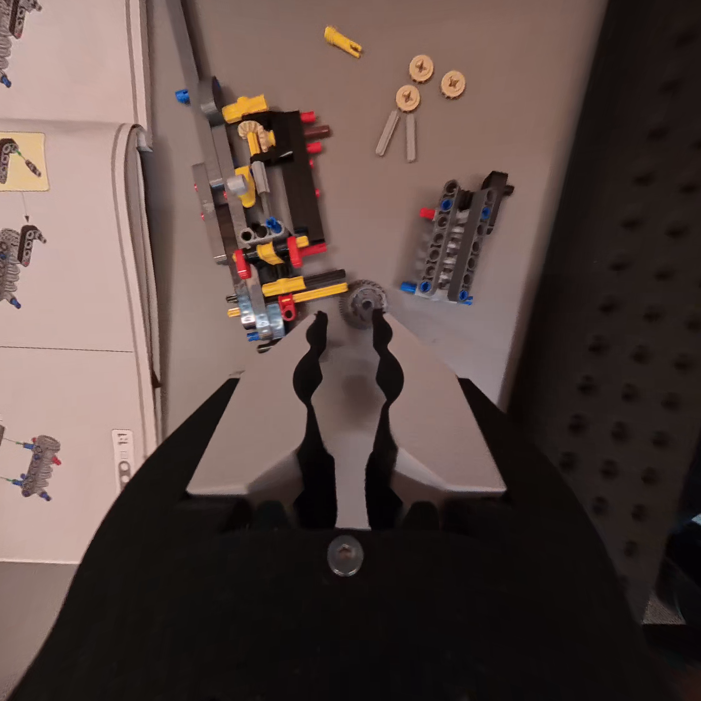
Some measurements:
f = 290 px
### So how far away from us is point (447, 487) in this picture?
64mm

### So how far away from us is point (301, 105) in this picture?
165mm

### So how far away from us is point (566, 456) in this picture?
160mm

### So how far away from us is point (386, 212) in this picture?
170mm

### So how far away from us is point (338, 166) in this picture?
168mm

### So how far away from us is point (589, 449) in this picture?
159mm

